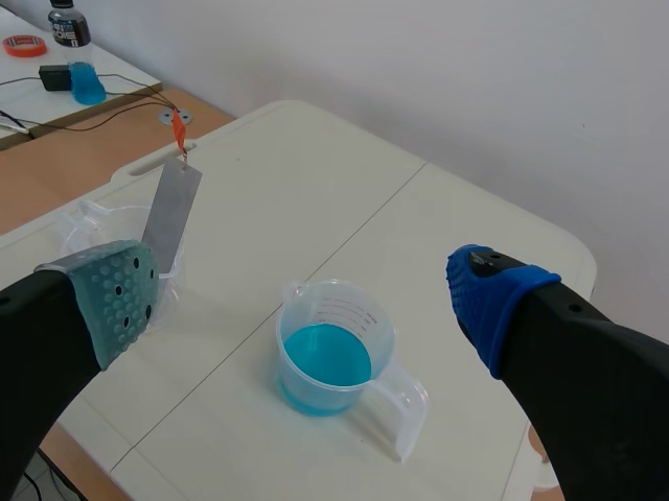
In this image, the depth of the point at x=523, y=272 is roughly 0.094 metres.
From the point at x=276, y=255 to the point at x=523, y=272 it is 0.378 metres.
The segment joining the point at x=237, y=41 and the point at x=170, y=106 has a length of 0.249 metres.
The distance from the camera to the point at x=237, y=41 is 0.867 metres.
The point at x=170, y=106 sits 0.989 metres from the camera.
